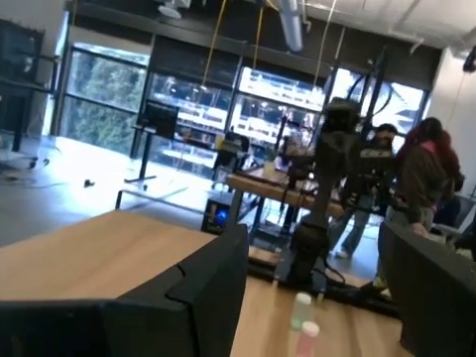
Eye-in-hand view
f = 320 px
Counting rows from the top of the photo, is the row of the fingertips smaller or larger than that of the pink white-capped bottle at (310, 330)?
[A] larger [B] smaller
B
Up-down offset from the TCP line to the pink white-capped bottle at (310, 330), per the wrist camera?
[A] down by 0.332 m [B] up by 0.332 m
A
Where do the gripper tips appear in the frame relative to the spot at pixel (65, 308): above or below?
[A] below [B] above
B
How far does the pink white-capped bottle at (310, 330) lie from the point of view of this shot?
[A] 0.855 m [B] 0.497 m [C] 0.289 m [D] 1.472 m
B
